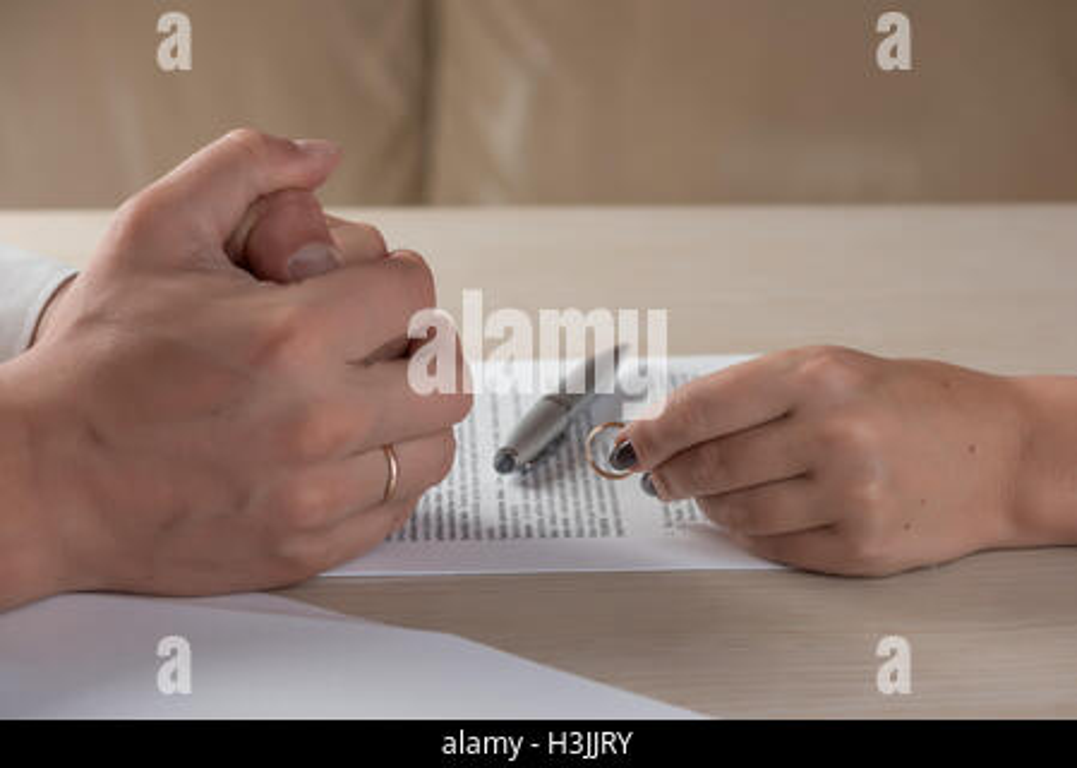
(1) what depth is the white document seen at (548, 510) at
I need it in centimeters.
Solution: 80.8 centimetres.
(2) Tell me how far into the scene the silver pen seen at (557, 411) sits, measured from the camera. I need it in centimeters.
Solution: 85.7 centimetres.
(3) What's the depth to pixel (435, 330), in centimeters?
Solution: 77.5 centimetres.
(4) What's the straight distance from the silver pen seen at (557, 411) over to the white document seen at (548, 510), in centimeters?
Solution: 6.4 centimetres.
